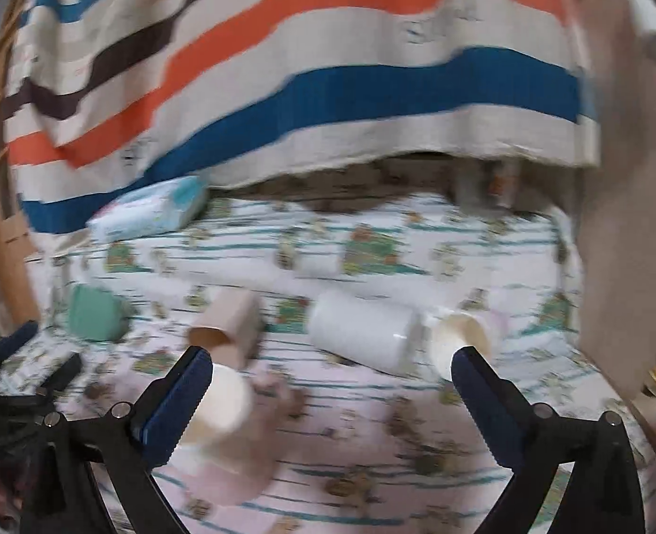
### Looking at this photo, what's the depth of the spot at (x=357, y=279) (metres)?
0.361 m.

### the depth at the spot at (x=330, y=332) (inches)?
12.2 in.

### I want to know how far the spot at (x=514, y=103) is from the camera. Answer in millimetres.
209 mm.

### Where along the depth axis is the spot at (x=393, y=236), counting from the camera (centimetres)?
34.2 cm.

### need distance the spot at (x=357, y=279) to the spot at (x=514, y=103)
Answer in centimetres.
27.6 cm.

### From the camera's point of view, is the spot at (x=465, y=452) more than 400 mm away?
No.

